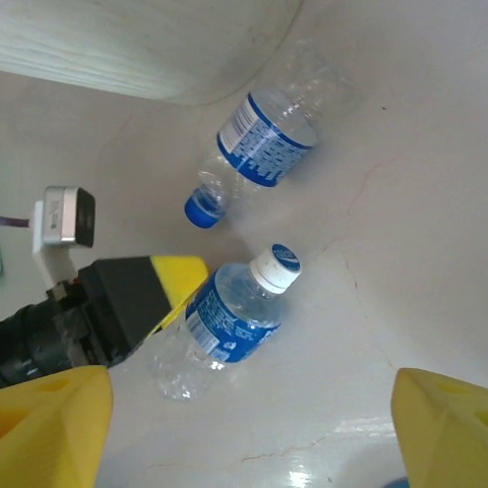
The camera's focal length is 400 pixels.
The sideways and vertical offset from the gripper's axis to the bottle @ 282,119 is 0.019 metres right and 0.029 metres up.
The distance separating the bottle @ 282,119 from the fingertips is 0.194 metres.
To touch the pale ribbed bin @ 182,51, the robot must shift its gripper 0.046 metres left, 0.068 metres up and 0.219 metres forward.
